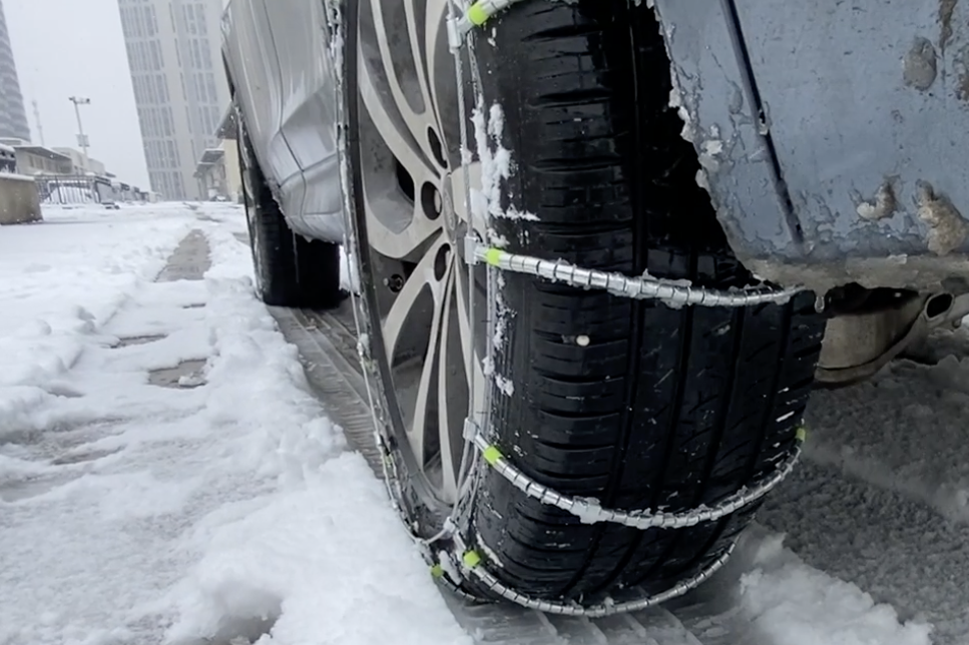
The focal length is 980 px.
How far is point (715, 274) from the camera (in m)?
0.658
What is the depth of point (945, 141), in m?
0.500
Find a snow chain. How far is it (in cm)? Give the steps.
Position in the image: (636, 516)
Edge pixels: (484, 460), (768, 492)
Span in pixels = sqrt((768 - 484)^2 + (492 - 460)^2) = 286 px
Physical span ≈ 21.2 cm
Depth = focal length * physical span / span in pixels = 980 * 21.2 / 286 = 72.6 cm
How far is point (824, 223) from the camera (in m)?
0.547
